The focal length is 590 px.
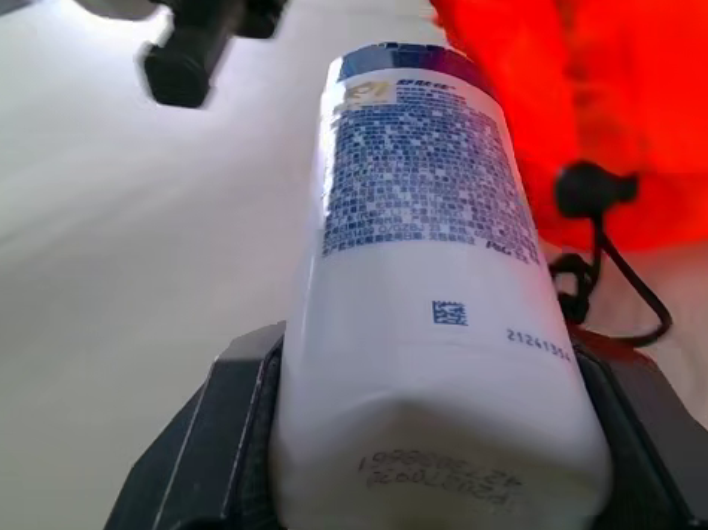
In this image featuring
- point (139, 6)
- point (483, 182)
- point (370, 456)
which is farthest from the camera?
point (139, 6)

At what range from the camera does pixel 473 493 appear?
0.067 m

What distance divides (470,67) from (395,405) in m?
0.087

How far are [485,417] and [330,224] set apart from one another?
0.037 meters

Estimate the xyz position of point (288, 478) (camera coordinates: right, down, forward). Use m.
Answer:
(-0.007, 0.024, 0.066)

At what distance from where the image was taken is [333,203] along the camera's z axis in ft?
0.294

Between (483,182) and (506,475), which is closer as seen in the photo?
(506,475)

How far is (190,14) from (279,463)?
103mm

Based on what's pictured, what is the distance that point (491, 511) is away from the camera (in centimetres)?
6.9

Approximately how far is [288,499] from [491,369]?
28 mm

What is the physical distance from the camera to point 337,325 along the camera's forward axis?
0.234ft

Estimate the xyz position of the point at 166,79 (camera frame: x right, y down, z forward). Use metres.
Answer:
(-0.038, -0.038, 0.123)

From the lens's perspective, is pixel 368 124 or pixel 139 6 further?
pixel 139 6

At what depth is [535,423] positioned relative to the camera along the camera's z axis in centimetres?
6.2

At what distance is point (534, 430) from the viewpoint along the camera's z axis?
0.062m

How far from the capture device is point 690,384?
0.440 feet

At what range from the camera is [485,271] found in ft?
0.245

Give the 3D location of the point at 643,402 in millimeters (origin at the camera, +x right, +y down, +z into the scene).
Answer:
(33, 16, 66)

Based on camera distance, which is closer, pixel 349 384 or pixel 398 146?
pixel 349 384

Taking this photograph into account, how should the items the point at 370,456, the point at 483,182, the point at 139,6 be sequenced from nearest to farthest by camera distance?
1. the point at 370,456
2. the point at 483,182
3. the point at 139,6

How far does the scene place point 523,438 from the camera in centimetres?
6.2

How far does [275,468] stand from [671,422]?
0.045m
